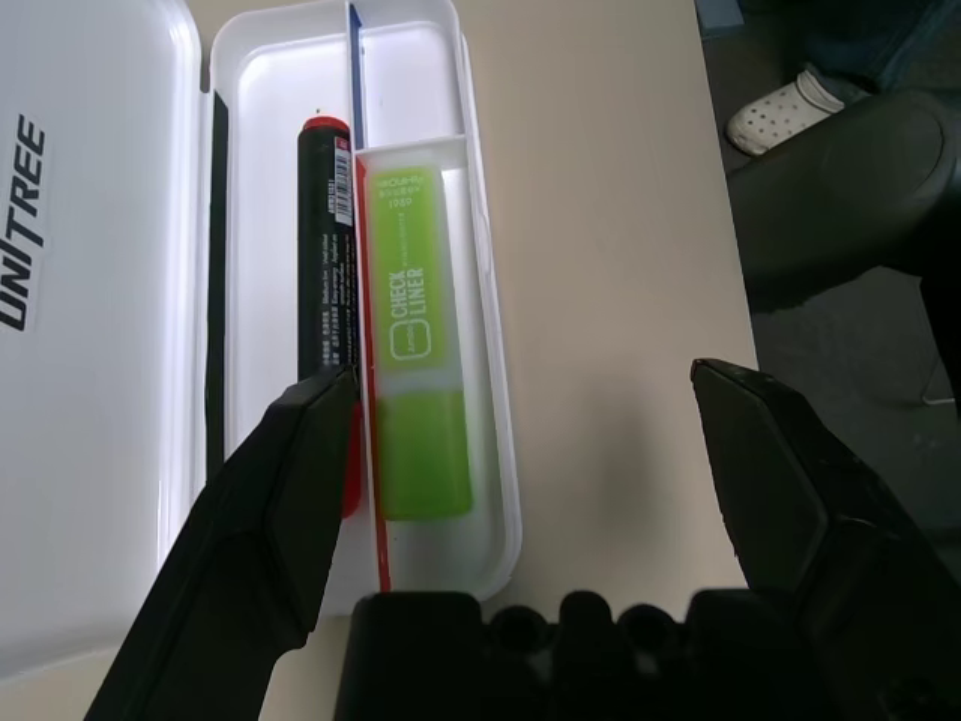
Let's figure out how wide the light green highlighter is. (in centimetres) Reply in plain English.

About 2.3 cm, judging by the image.

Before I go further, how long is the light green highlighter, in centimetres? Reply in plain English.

Estimated 10.4 cm.

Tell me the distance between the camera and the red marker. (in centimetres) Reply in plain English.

The camera is 17.1 cm from the red marker.

